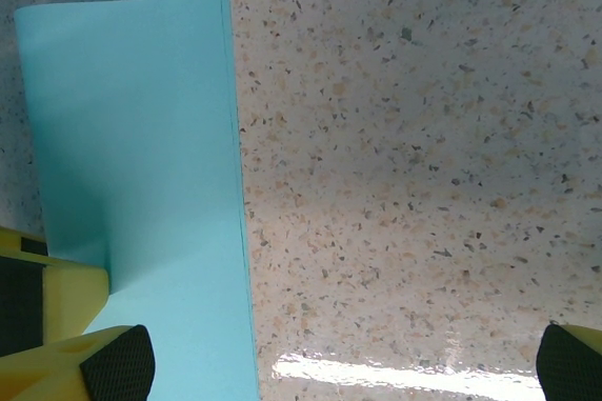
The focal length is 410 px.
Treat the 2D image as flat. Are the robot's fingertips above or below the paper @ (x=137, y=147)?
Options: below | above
below
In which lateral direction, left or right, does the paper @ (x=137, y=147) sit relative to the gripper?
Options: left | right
left
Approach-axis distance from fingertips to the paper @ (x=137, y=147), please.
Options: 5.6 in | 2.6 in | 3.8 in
3.8 in
